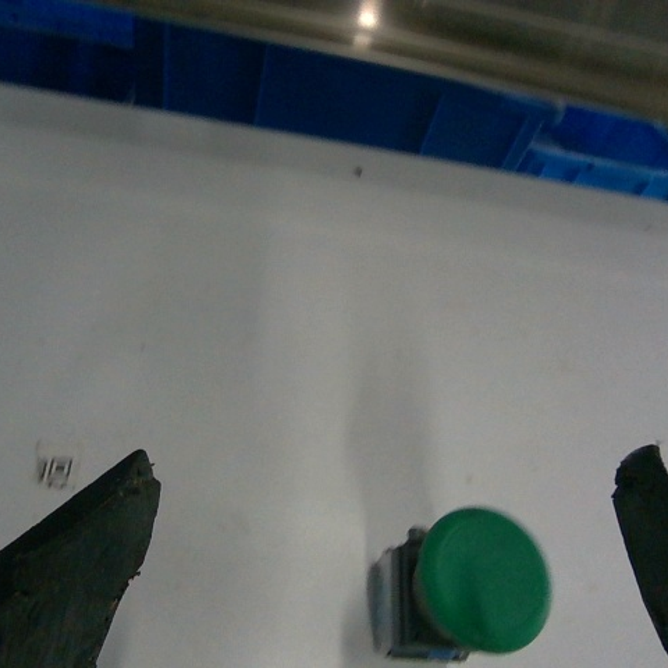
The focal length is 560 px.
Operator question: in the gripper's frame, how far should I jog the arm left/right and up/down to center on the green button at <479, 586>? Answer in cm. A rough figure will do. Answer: right 3; down 6
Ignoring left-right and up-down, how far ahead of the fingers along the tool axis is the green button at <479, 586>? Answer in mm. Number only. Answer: 16
